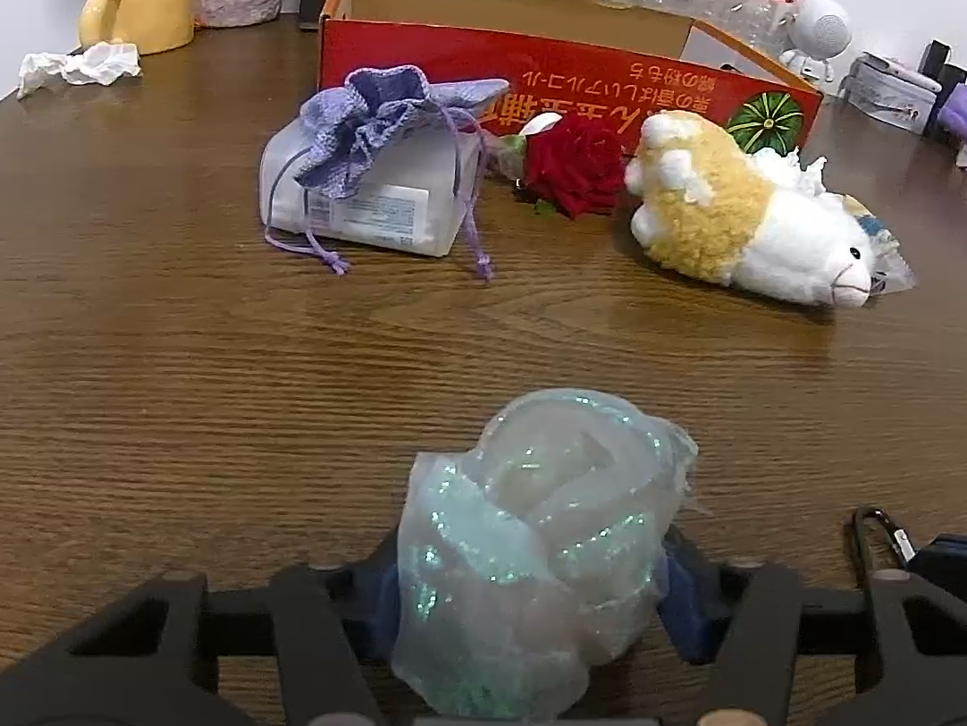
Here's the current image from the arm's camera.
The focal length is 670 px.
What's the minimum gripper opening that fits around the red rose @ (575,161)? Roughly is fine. 0.05m
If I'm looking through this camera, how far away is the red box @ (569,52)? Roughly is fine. 0.36m
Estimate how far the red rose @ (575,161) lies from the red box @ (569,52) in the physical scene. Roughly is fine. 0.09m
